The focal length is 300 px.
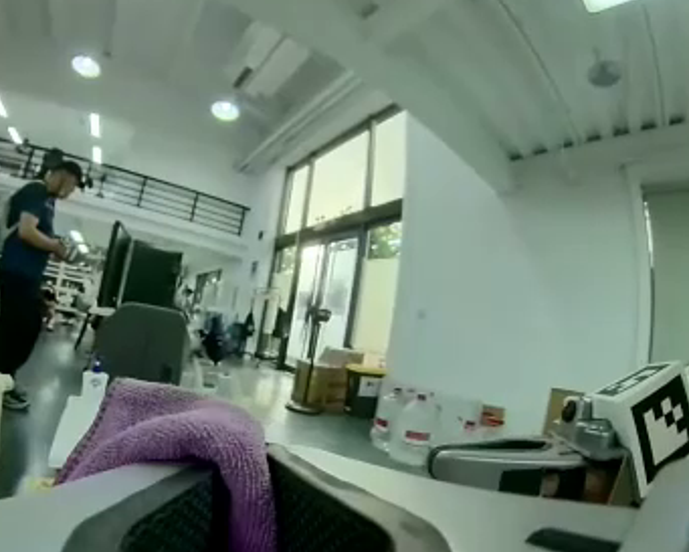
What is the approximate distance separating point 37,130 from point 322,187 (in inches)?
259.53

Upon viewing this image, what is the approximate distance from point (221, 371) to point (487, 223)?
3816 millimetres

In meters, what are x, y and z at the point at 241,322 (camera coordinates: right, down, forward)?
(-2.090, 0.971, 6.041)

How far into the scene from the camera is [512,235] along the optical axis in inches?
112.28

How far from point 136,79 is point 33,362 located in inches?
251.42

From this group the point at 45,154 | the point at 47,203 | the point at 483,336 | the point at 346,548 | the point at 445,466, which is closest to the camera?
the point at 346,548

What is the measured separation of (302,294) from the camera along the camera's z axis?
5.387 meters

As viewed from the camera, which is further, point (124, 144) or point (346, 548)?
point (124, 144)

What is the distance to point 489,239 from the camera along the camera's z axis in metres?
3.001

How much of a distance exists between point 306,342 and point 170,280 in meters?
3.295

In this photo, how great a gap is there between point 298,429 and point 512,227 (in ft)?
8.600

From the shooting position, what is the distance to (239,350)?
577.6 cm

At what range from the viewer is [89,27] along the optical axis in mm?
3583

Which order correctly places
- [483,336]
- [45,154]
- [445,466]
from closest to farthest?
[445,466], [483,336], [45,154]

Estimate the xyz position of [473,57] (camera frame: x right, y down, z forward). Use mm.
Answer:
(877, -1318, 1747)

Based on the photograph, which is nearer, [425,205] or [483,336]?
[483,336]

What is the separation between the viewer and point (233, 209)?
270.50 inches

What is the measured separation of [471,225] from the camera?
316.9cm

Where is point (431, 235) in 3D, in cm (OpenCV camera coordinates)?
(95.6, -43.9, 350.0)

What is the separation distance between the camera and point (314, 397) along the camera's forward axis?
3.284 metres

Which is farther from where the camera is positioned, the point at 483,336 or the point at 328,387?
the point at 328,387

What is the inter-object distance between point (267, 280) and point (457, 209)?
12.989 ft

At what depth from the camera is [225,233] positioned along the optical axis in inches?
260.19
